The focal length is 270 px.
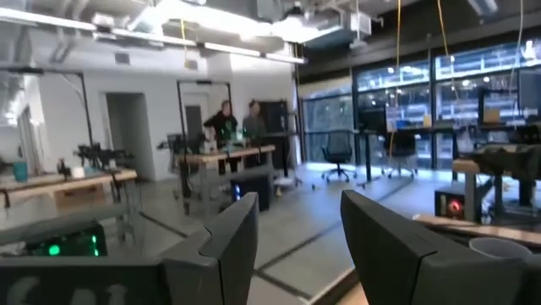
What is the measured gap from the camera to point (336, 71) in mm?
5497

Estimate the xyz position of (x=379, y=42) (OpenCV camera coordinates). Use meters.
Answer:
(1.924, -2.042, 4.950)

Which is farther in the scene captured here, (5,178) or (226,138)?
(226,138)

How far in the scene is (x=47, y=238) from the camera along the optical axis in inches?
80.83

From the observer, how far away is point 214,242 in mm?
65

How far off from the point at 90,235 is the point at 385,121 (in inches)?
152.63

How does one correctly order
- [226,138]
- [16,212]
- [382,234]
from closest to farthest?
[382,234] → [16,212] → [226,138]

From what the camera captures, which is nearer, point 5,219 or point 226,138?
point 5,219

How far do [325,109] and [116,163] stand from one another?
4.047 metres

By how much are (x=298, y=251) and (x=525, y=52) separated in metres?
4.181

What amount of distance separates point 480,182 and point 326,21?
3.779 metres

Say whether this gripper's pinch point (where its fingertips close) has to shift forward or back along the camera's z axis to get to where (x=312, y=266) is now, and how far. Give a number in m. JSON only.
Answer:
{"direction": "forward", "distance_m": 2.110}

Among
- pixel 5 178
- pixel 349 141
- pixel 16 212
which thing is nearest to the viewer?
pixel 5 178

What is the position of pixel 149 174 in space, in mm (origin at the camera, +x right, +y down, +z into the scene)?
(-2562, 405, 5632)

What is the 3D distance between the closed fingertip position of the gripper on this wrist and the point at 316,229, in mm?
2975

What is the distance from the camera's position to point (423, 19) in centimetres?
449.5

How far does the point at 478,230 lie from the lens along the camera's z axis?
0.740 meters

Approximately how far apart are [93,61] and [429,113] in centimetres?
607.5

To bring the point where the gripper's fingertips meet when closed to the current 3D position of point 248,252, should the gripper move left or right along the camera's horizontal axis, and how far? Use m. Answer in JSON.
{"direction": "left", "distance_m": 0.018}

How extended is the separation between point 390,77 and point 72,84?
4.736m

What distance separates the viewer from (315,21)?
490.8 cm

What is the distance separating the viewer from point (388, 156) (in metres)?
4.616

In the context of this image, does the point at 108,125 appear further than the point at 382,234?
Yes

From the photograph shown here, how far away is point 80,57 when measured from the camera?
5017mm

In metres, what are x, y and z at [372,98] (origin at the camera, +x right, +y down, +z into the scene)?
(1.845, -1.052, 5.089)

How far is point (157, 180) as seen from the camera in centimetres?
570.4

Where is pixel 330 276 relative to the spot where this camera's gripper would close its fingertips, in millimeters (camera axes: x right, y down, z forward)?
(419, 896, 1951)
